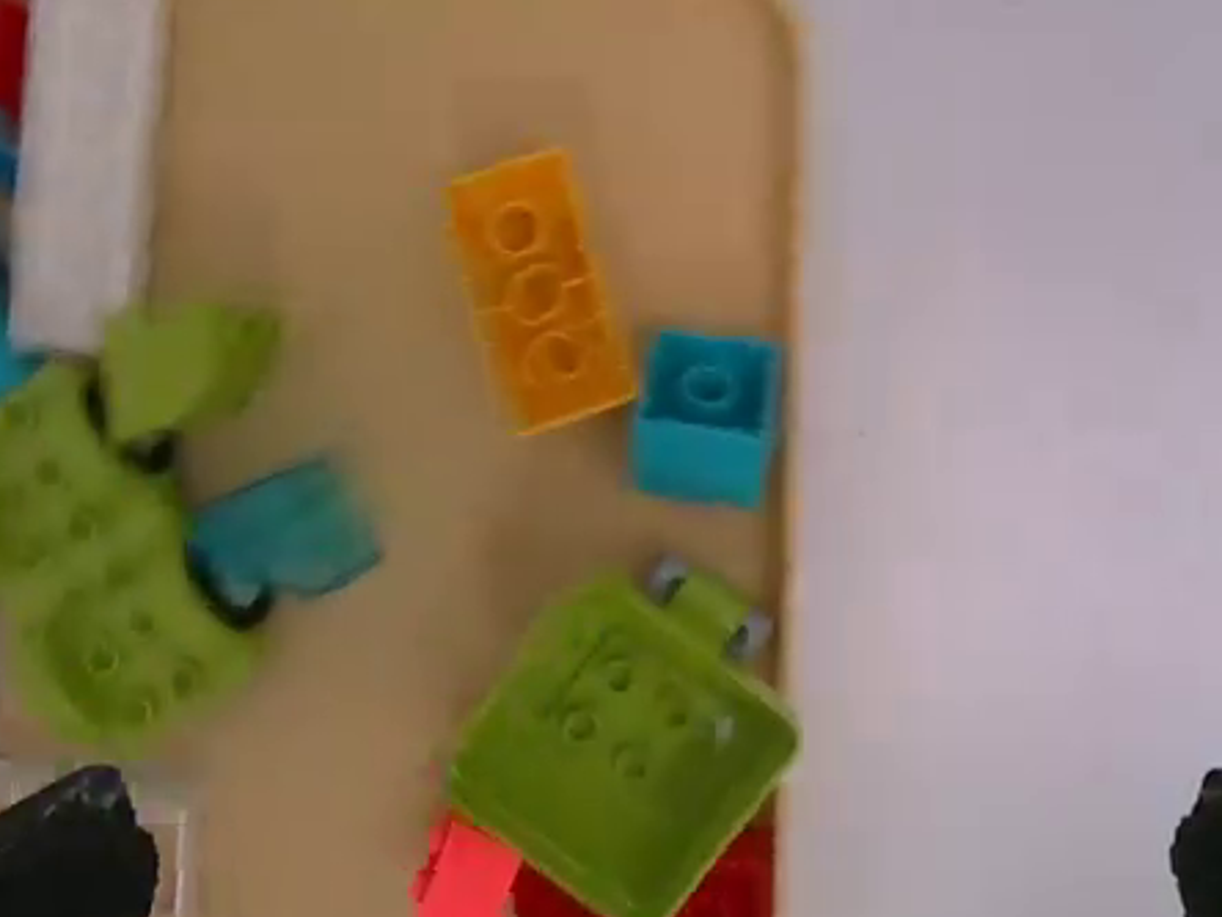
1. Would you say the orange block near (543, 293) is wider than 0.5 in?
yes
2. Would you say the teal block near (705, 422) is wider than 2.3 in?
no
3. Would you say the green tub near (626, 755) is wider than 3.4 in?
no
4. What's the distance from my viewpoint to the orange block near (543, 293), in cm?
26.7 cm
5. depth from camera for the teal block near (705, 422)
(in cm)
26.4 cm
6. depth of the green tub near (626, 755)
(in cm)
25.8 cm
